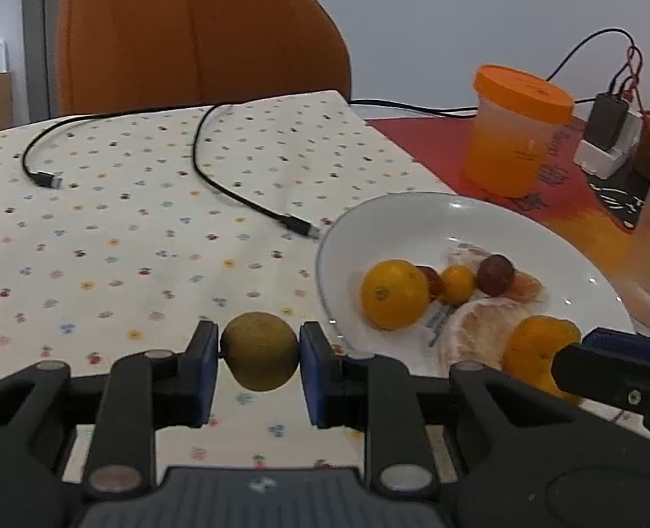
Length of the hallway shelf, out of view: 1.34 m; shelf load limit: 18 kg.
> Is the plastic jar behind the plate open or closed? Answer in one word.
Closed
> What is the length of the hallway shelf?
The hallway shelf is 1.34 m long.
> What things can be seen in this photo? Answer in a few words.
Gripper, plate, fruit, jar, cables, chair, tablecloth
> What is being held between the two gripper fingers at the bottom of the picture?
It is a small, round, olive-brown object that looks like a fruit.
> Guess how far the spot at (279, 115) is from the lens. Report lengths in m.
Around 0.482 m
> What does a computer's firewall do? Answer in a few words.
Filters network traffic
